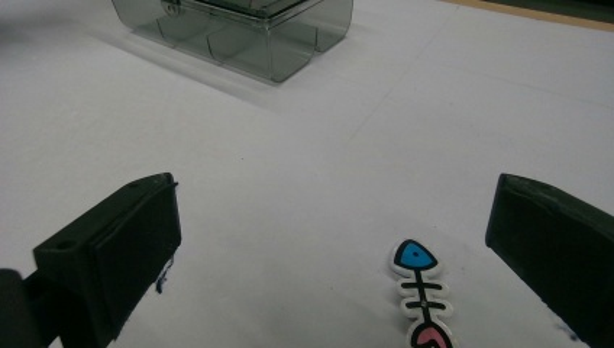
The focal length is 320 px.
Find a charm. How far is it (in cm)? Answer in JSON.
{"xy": [414, 264], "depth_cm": 12.9}
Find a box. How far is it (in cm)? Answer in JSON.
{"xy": [262, 36], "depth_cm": 20.7}
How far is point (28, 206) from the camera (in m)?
0.156
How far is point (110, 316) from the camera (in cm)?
5.9
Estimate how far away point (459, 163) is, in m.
0.178
